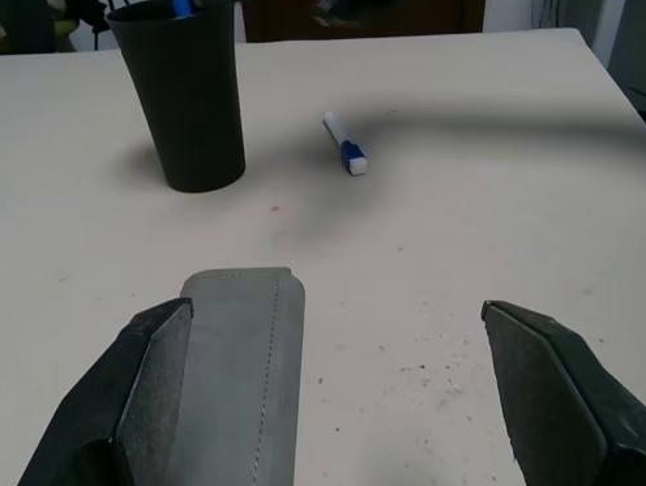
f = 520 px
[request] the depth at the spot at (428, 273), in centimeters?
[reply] The depth is 27.5 centimeters.
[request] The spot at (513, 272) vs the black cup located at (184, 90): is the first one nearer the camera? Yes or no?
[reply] Yes
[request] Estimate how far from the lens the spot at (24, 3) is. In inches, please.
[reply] Looks like 53.0 inches.
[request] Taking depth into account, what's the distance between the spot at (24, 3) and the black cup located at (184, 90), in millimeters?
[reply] Best guess: 1369 millimeters.
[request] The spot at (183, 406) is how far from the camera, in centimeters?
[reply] 18.3 centimeters, roughly.
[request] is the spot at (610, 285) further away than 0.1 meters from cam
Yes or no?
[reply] Yes
